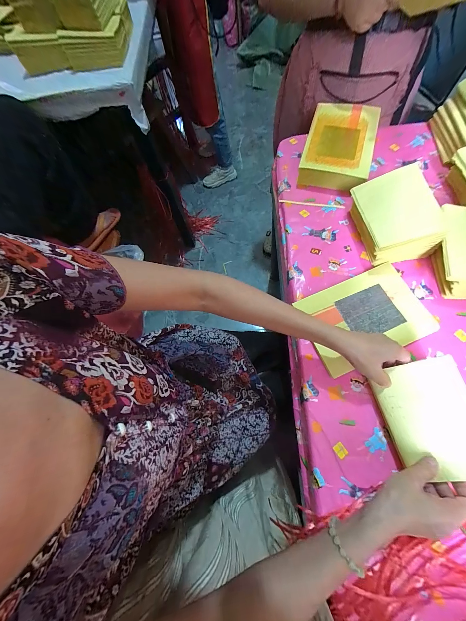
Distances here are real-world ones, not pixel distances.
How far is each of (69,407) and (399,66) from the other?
3.036 feet

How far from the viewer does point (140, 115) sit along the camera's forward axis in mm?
777

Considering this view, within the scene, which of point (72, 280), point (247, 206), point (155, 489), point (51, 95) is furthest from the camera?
point (247, 206)

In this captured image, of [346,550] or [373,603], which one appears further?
[373,603]

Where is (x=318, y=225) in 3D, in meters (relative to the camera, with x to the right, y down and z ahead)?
(0.200, -0.198, 0.527)

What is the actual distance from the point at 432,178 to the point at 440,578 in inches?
29.81

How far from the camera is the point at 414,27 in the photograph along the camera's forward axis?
49.0cm

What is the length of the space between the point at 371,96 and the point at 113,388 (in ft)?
2.895

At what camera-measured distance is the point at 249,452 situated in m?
0.522

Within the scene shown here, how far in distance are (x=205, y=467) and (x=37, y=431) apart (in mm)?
370

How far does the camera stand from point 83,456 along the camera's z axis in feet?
0.595

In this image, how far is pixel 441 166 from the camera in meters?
0.553

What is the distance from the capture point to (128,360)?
0.262 meters

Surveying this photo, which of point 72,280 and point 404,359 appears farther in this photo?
point 404,359

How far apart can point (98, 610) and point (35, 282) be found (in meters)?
0.279

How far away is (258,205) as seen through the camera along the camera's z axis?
1.497 meters

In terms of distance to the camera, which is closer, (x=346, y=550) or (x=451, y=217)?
(x=346, y=550)

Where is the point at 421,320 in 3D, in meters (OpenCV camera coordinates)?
(0.366, 0.020, 0.437)

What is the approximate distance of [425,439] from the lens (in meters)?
0.338

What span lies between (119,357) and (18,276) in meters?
0.117

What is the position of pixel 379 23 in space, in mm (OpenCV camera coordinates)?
(311, -612, 479)

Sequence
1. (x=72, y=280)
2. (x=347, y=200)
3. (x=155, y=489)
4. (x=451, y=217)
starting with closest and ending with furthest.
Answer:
(x=72, y=280), (x=155, y=489), (x=451, y=217), (x=347, y=200)

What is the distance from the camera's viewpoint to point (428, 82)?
894 mm
